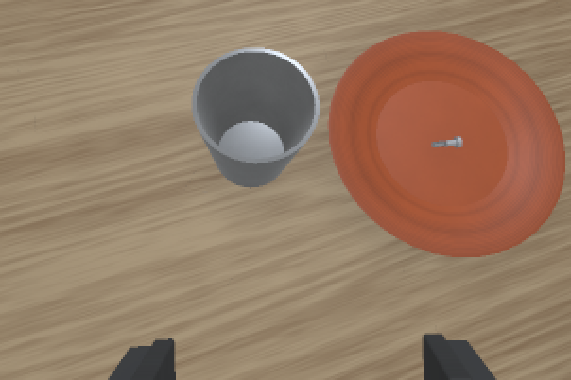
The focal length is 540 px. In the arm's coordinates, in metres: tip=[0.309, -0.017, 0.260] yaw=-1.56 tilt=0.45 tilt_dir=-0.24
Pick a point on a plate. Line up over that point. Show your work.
Plate: at (447, 182)
Spot straight below the gripper: (255, 366)
Offset right in the picture: about 0.155 m
Offset up in the picture: about 0.137 m
Picture right, in the arm's axes = (cos(yaw), sin(yaw)) = (cos(-1.56), sin(-1.56)) = (0.011, -1.000)
Picture up, in the arm's axes = (-sin(yaw), cos(yaw)) = (1.000, 0.011)
Move = offset right * picture right + offset up * picture up = 0.155 * (0.011, -1.000) + 0.137 * (1.000, 0.011) = (0.139, -0.153) m
Target = tip + move = (0.309, -0.017) + (0.139, -0.153) = (0.448, -0.170) m
Distance to move = sqrt(0.139^2 + (-0.153)^2) = 0.207 m
Lined up to begin with (within 0.02 m)? 0.207 >= 0.02, so no
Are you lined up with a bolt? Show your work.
Bolt: at (449, 142)
Spot straight below the gripper: (255, 366)
Offset right in the picture: about 0.159 m
Offset up in the picture: about 0.169 m
Picture right, in the arm's axes = (cos(yaw), sin(yaw)) = (cos(-1.56), sin(-1.56)) = (0.011, -1.000)
Picture up, in the arm's axes = (-sin(yaw), cos(yaw)) = (1.000, 0.011)
Move = offset right * picture right + offset up * picture up = 0.159 * (0.011, -1.000) + 0.169 * (1.000, 0.011) = (0.171, -0.157) m
Target = tip + move = (0.309, -0.017) + (0.171, -0.157) = (0.480, -0.174) m
Distance to move = sqrt(0.171^2 + (-0.157)^2) = 0.232 m
Lined up (within 0.02 m)? 0.232 >= 0.02, so no
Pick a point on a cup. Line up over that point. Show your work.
Cup: at (254, 114)
Spot straight below the gripper: (255, 366)
Offset right in the picture: about -0.004 m
Offset up in the picture: about 0.188 m
Picture right, in the arm's axes = (cos(yaw), sin(yaw)) = (cos(-1.56), sin(-1.56)) = (0.011, -1.000)
Picture up, in the arm's axes = (-sin(yaw), cos(yaw)) = (1.000, 0.011)
Move = offset right * picture right + offset up * picture up = -0.004 * (0.011, -1.000) + 0.188 * (1.000, 0.011) = (0.188, 0.006) m
Target = tip + move = (0.309, -0.017) + (0.188, 0.006) = (0.497, -0.011) m
Distance to move = sqrt(0.188^2 + 0.006^2) = 0.188 m
Lined up to begin with (within 0.02 m)? 0.188 >= 0.02, so no
